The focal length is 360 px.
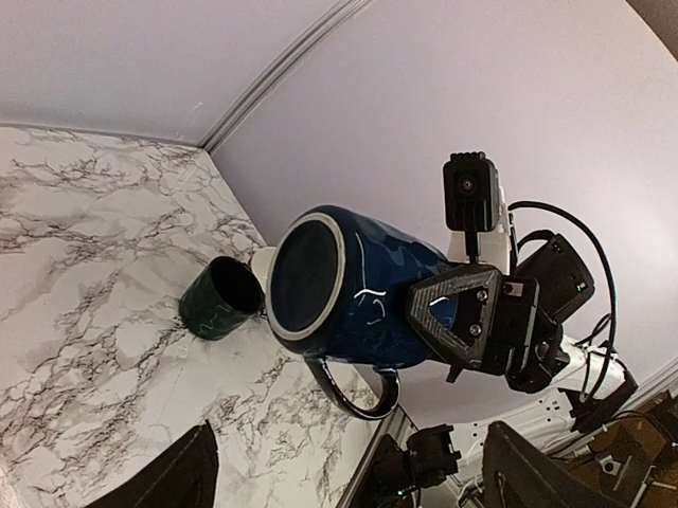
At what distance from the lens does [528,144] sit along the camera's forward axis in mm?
569

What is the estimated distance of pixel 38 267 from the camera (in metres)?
0.297

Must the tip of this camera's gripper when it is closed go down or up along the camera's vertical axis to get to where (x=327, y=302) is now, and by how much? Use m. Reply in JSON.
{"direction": "up", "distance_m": 0.033}

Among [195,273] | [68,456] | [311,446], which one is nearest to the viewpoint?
[68,456]

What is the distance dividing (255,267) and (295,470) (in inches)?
11.98

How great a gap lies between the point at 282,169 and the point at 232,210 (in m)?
0.138

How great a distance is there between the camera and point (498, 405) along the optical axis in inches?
26.22

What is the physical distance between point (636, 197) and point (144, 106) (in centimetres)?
92.4

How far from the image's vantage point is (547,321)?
273 mm

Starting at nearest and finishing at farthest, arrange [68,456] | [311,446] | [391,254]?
[391,254], [68,456], [311,446]

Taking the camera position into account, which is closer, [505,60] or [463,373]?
[505,60]

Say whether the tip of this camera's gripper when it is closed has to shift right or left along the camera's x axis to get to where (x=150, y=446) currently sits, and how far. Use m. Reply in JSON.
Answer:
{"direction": "left", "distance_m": 0.200}

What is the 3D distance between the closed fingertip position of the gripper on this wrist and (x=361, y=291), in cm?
8.3

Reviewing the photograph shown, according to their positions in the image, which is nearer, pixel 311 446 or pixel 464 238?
pixel 464 238

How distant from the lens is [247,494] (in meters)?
0.343

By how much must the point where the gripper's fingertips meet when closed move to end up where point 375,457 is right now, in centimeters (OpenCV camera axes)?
(5.1, 28.8, 46.3)

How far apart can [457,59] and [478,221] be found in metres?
0.514

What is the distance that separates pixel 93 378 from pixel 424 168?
61.0 centimetres

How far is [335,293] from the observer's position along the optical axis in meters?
0.167

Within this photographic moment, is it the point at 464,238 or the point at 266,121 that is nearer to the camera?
the point at 464,238

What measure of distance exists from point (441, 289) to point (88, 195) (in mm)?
484

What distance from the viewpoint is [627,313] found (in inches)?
21.21

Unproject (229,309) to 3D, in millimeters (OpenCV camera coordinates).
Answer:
(-138, 58, 406)

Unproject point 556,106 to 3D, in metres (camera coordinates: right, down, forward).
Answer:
(0.388, -0.284, 0.538)

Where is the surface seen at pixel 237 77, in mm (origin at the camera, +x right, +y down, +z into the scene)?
(-224, -381, 655)

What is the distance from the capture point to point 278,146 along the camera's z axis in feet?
2.420

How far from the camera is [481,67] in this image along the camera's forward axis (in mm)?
574
